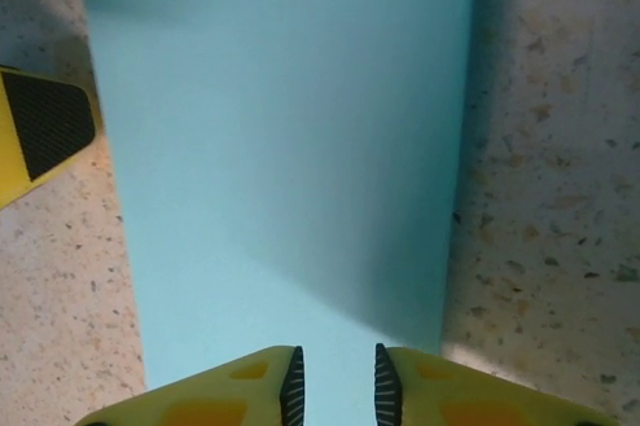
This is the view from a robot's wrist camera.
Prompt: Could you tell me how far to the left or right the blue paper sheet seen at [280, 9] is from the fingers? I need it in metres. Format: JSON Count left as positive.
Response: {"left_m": 0.011}

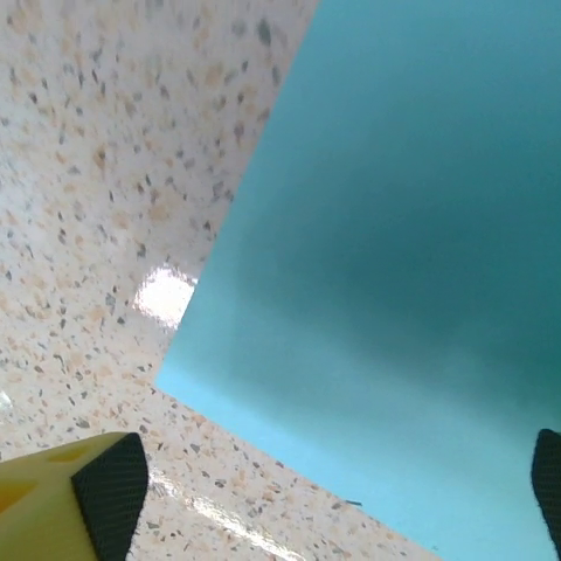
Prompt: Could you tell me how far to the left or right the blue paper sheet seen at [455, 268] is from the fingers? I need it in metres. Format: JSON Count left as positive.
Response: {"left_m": -0.026}

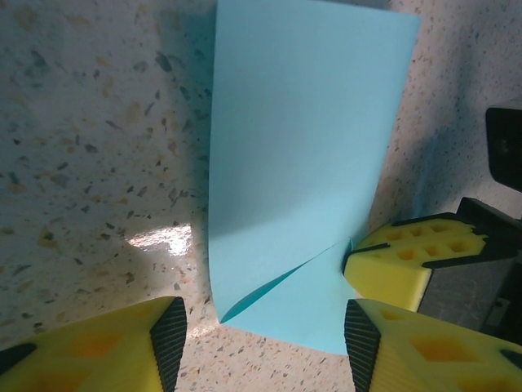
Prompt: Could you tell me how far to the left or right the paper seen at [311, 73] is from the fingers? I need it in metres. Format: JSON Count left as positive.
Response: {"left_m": -0.015}

